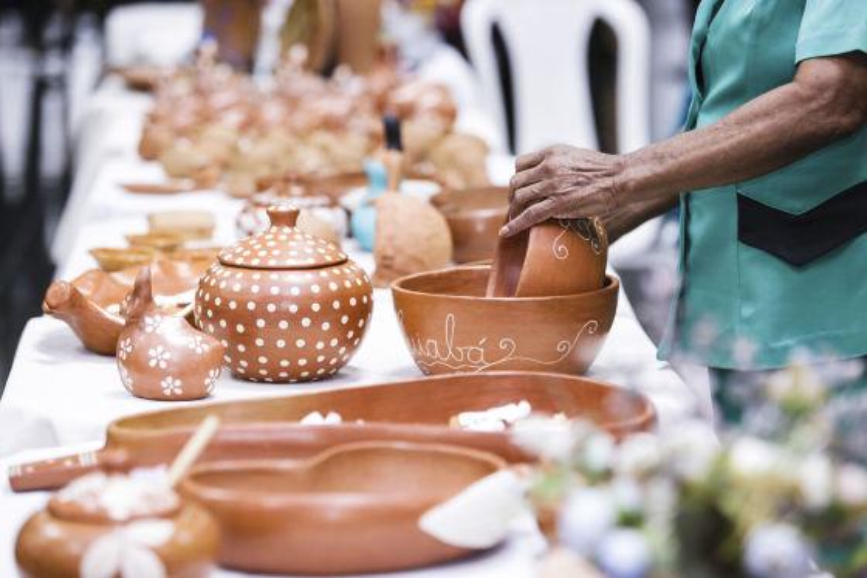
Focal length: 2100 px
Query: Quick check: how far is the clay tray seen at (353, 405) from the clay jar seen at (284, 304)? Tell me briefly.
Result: roughly 25 centimeters
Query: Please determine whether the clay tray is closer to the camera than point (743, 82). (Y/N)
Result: Y.
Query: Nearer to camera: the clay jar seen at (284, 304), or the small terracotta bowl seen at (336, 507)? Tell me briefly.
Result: The nearer one is the small terracotta bowl.
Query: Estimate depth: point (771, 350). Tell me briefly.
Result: Somewhere near 247 centimeters.
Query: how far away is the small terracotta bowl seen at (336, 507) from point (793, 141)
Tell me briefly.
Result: 77 centimeters
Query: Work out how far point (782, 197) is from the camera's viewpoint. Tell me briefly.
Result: 244 centimeters or so.
